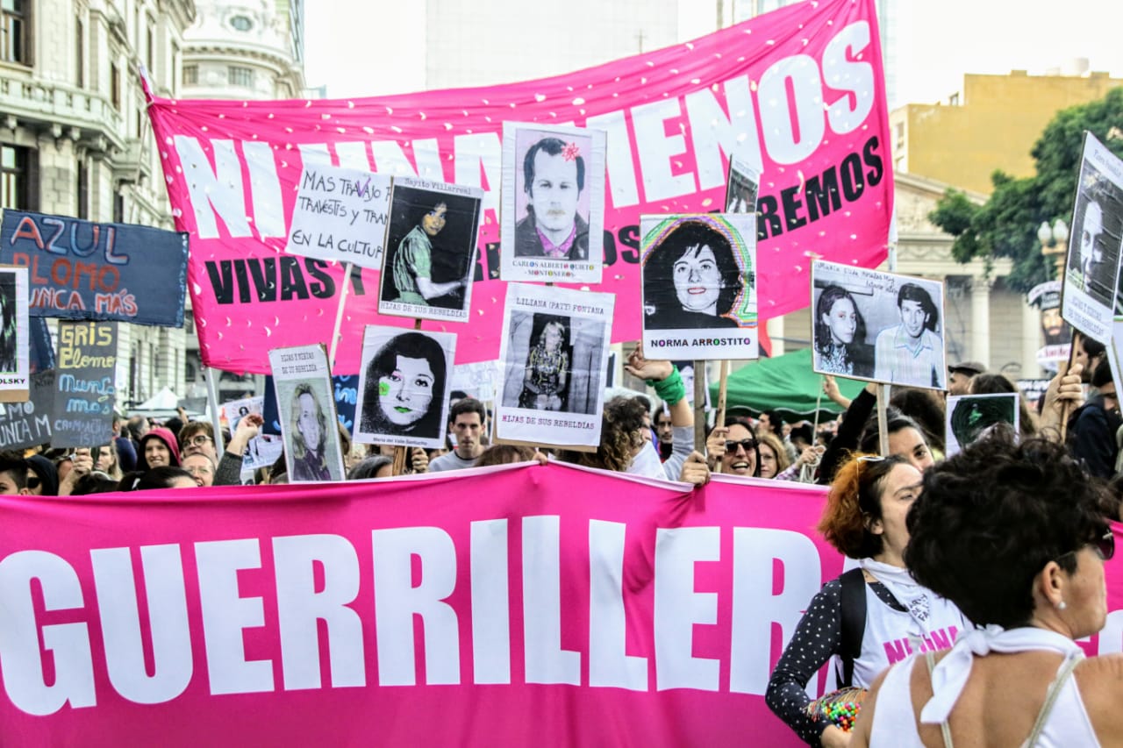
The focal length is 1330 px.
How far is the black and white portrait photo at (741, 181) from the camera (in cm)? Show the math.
Endpoints: (734, 156), (731, 214)
Actual span ≈ 20.2 cm
Span in the image = √((734 − 731)² + (214 − 156)²) = 58 px
Distance = focal length × actual span ÷ span in the image = 1330 × 20.2 ÷ 58 = 463.2 cm
